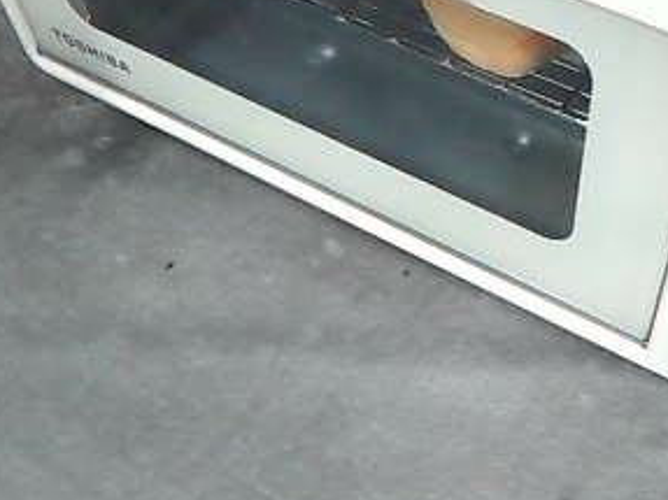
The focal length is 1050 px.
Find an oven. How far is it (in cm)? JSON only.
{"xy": [629, 63], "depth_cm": 27.3}
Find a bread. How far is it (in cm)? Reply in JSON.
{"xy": [494, 38], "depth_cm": 33.4}
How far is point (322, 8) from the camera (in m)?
0.485
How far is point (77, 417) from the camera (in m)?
0.407
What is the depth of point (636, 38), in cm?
26.6
